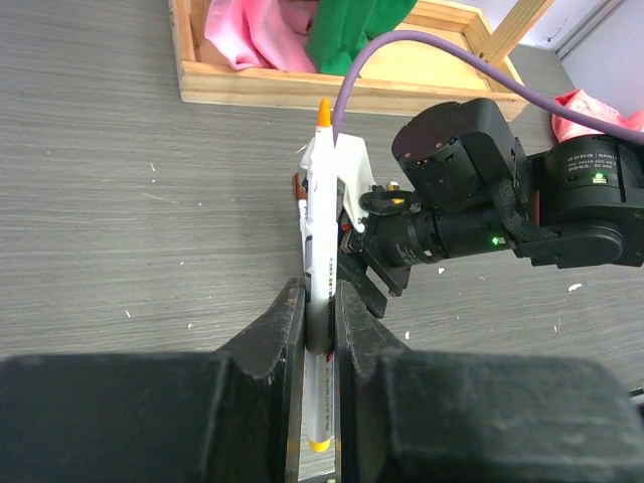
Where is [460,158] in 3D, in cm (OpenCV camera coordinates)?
(8.6, -5.3, 24.6)

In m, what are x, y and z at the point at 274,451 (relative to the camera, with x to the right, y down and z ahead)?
(-0.008, 0.036, 0.068)

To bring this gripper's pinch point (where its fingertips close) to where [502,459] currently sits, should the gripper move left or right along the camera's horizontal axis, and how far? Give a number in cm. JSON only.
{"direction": "right", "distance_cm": 1.6}

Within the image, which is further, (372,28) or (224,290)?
(372,28)

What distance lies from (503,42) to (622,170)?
0.55 meters

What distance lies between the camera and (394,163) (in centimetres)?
56.4

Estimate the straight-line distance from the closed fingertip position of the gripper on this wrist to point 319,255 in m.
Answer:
0.03

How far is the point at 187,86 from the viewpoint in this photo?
0.47 metres

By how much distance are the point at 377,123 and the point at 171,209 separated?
0.33m

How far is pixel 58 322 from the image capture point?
342 mm

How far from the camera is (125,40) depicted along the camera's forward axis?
49.6 centimetres

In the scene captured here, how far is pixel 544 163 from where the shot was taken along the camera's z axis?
0.27 metres

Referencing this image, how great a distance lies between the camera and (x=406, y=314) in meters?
0.46

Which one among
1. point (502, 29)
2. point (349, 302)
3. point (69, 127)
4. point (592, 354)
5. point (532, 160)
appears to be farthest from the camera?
point (502, 29)

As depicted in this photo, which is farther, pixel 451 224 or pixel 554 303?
pixel 554 303

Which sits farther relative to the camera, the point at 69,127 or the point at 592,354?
the point at 592,354

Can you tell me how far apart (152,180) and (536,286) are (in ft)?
1.71

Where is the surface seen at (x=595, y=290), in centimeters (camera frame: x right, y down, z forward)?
(41.6, 7.2, 59.5)

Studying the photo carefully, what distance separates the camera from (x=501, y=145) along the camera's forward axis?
24.4cm

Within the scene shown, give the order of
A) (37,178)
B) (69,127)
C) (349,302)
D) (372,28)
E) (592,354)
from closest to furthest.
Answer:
(349,302), (37,178), (69,127), (592,354), (372,28)

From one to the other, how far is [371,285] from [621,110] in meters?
0.82

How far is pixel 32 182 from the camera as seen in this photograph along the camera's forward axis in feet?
1.26

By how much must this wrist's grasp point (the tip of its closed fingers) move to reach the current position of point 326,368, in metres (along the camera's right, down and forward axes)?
(0.004, 0.026, -0.014)

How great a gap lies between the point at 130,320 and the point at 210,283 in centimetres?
8.1

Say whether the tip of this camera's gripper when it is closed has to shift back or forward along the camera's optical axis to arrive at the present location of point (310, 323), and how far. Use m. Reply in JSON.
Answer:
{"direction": "back", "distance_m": 0.021}

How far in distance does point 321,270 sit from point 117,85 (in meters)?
0.47

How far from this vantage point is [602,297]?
59.3 centimetres
